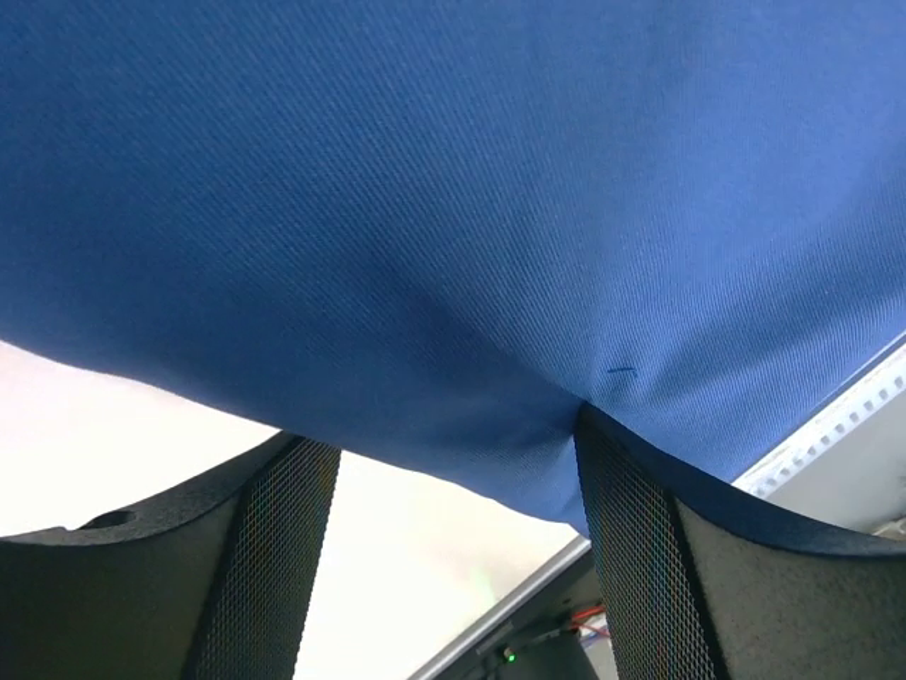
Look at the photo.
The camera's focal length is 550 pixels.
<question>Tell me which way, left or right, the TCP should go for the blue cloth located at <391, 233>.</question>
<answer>Left.</answer>
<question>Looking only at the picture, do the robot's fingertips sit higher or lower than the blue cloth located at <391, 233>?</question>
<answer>Lower.</answer>
